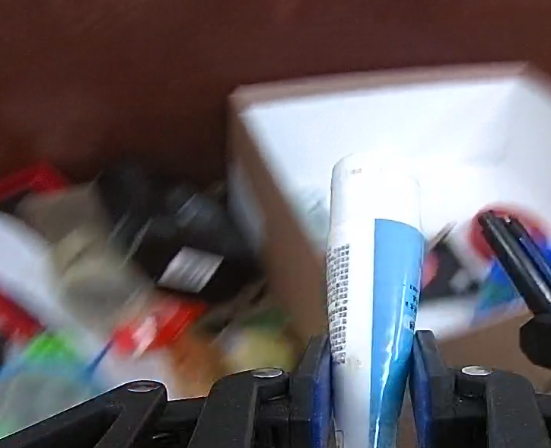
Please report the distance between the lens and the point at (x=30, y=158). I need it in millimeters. The point at (x=30, y=158) appears at a camera distance of 429 millimeters.
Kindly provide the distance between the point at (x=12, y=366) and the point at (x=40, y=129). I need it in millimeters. The distance of the point at (x=12, y=366) from the point at (x=40, y=129) is about 209 millimeters.
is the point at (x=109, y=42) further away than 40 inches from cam No
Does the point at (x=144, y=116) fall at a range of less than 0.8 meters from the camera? Yes
